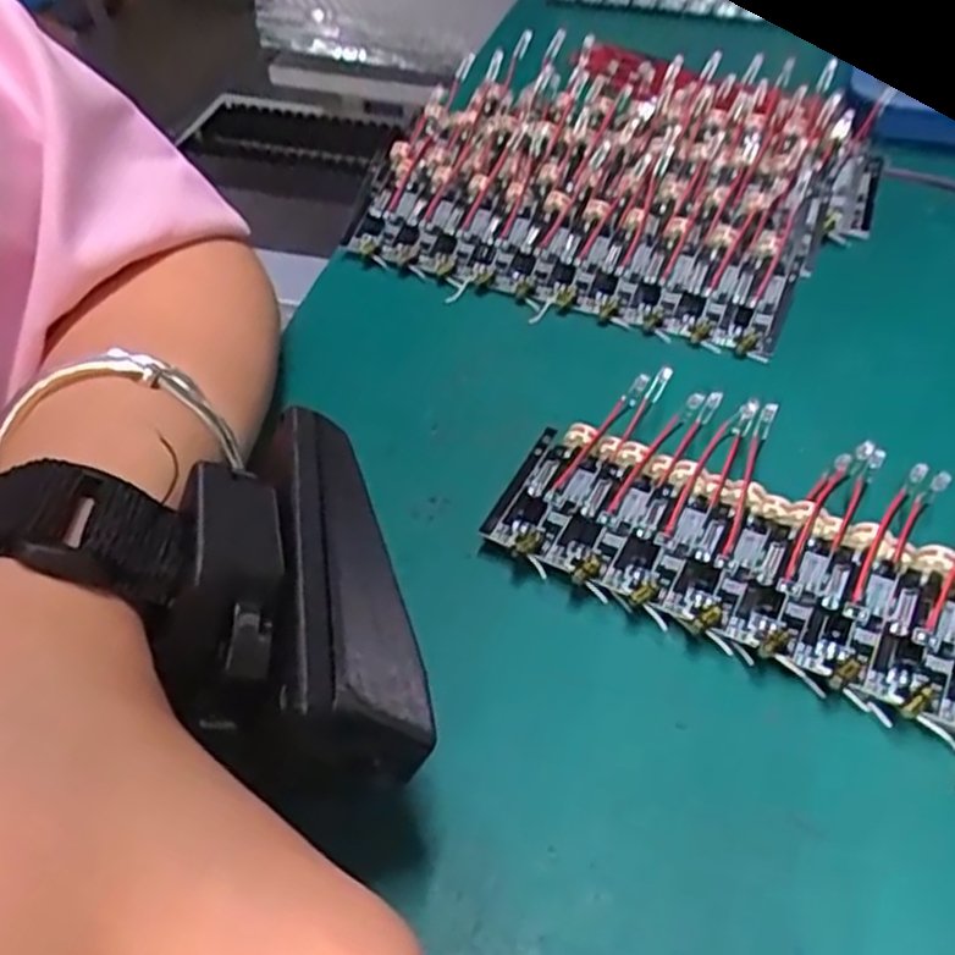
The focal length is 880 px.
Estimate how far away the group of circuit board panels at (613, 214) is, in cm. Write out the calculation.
Endpoints: (395, 143), (861, 235)
Physical size ~ 18.7 cm
Apparent size = sqrt((861 - 395)**2 + (235 - 143)**2) = 475 px
Depth = focal length * physical size / apparent size = 880 * 18.7 / 475 = 34.6 cm
